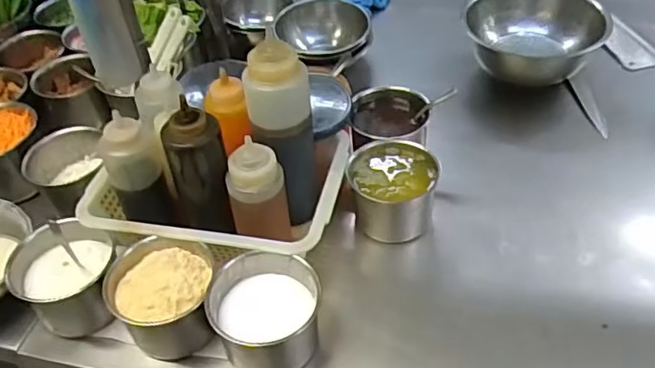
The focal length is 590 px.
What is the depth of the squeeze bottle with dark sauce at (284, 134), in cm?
71.7
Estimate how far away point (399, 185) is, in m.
0.749
